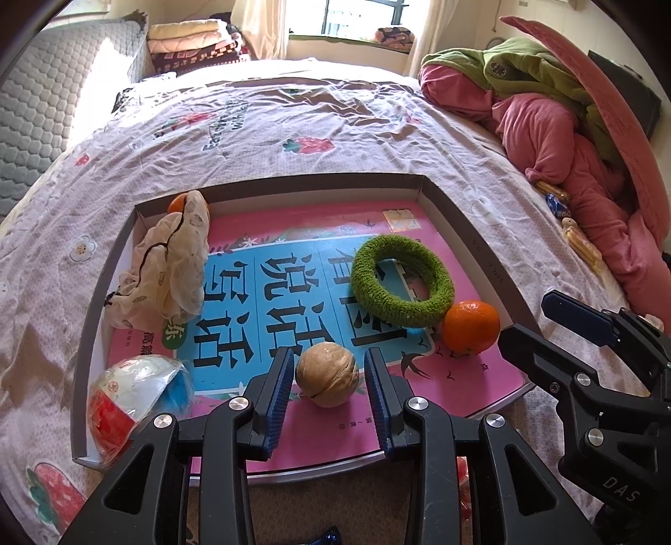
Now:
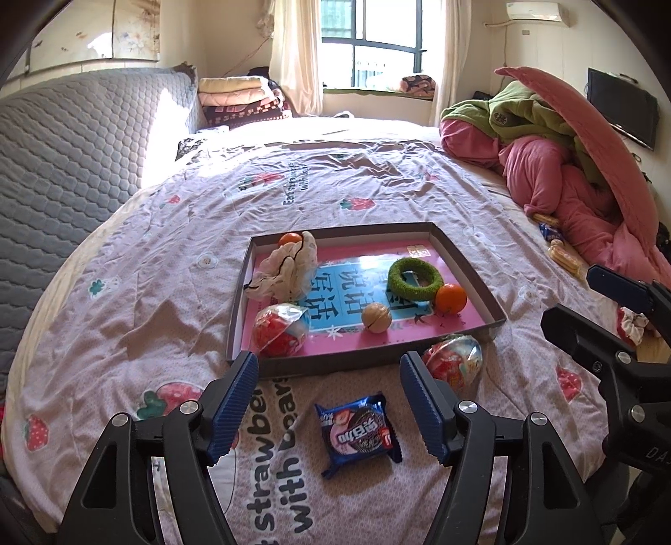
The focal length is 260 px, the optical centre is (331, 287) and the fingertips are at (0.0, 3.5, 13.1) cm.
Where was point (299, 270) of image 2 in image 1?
[174, 272]
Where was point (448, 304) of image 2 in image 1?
[467, 342]
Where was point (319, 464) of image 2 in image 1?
out of view
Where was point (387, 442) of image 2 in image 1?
out of view
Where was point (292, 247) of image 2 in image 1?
[171, 223]
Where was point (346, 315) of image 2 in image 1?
[268, 361]
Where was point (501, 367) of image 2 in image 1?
[531, 437]
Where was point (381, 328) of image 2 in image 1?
[338, 400]
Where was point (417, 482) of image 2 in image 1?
out of view
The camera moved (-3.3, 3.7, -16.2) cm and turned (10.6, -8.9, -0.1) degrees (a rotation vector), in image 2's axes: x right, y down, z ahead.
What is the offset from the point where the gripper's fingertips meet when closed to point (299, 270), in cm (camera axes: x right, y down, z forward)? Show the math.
Match in image 1: (174, 272)
Lens distortion: too large to triangulate
Depth by eye ≈ 30.6 cm
Right of the camera = (x - centre x) * depth / focal length = (299 - 331) * 30.6 / 260 = -3.8 cm
Down from the camera = (y - centre y) * depth / focal length = (270 - 287) * 30.6 / 260 = -2.0 cm
From the fingertips = (right, down, depth) - fingertips = (-3.8, -2.0, 30.6) - (0.0, 3.5, 13.1) = (-3.8, -5.5, 17.5) cm
Between the fingers? no
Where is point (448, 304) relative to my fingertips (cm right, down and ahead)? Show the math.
Match in image 1: (467, 342)
Lens distortion: noticeable, but triangulation still works here
Corrected for the turn = (467, 342) rotated by (-10.6, 8.9, 0.1) degrees = (535, 404)
Disparity in y = 404 - 304 = 100 px
Pixels from centre = 404 - 287 = 117 px
Depth = (focal length * move down - pixels from centre * move ahead) / disparity = (260 * 3.7 - 117 * (-16.2)) / 100 = (962 - (-1895.4)) / 100 = 2857.4 / 100 = 28.6 cm
Right of the camera ≈ 13.9 cm
Down from the camera ≈ 2.0 cm
From the fingertips = (right, down, depth) - fingertips = (13.9, 2.0, 28.6) - (0.0, 3.5, 13.1) = (13.9, -1.5, 15.5) cm
Between the fingers? no
